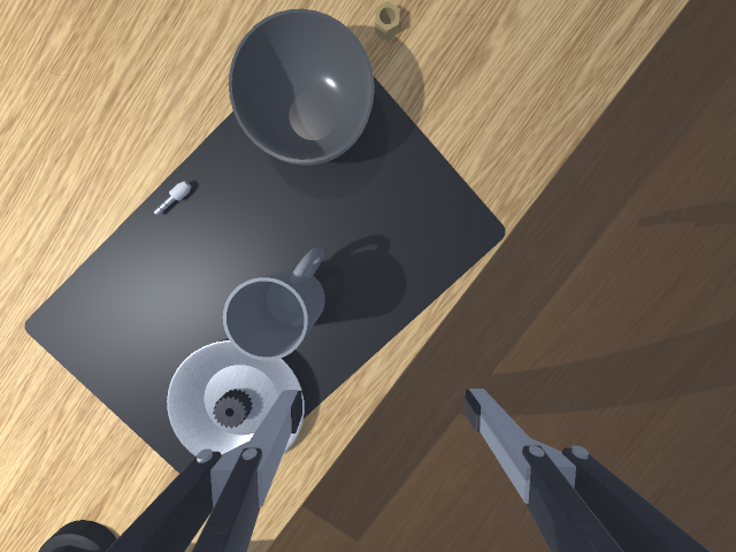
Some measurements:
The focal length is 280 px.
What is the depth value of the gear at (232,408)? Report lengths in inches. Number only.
12.7
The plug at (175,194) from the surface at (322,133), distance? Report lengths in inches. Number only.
7.0
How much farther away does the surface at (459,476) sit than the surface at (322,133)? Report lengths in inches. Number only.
39.2
